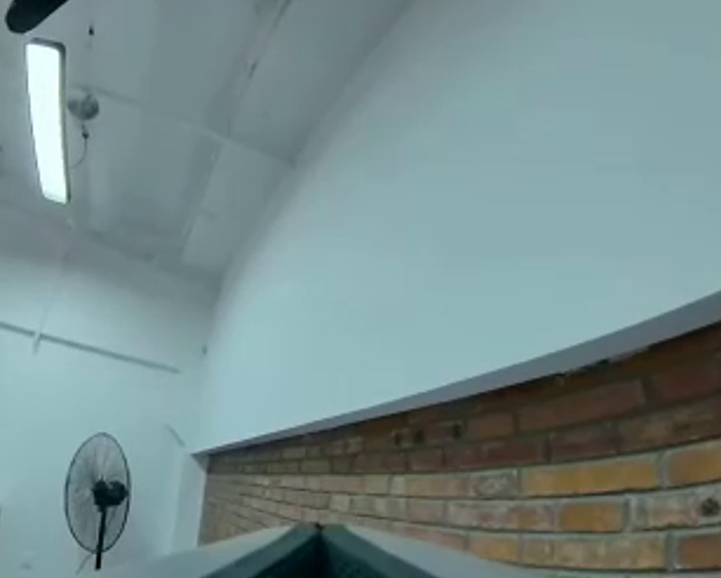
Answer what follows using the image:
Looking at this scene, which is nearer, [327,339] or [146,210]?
[327,339]

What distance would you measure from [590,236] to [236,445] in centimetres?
171.8

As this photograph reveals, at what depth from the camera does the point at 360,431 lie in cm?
97.8

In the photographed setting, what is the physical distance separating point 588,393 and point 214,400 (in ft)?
6.84

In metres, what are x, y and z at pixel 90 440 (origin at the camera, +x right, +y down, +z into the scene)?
(-1.827, 0.977, 1.872)

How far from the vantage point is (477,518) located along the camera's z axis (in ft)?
1.89

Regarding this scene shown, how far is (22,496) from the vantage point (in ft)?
5.15

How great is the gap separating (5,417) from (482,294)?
306.8 centimetres

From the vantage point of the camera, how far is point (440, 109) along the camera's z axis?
927mm

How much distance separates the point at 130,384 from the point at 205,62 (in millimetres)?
2314

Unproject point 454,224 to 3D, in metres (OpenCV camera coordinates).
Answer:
(0.193, -0.134, 0.731)

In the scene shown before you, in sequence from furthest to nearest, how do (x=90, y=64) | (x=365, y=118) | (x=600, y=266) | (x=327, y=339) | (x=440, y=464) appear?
(x=90, y=64) → (x=365, y=118) → (x=327, y=339) → (x=440, y=464) → (x=600, y=266)

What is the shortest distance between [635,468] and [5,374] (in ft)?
10.92

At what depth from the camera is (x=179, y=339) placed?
9.200 feet

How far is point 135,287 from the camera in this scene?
2.74 m

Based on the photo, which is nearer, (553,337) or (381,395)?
(553,337)

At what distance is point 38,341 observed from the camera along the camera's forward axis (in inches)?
82.11

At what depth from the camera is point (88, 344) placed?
2318 mm

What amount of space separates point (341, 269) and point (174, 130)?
1734mm

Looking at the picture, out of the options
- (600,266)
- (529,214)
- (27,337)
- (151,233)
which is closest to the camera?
(600,266)

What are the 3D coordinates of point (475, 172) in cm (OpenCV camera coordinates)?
(23.7, -24.3, 72.3)

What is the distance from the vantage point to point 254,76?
5.723 ft
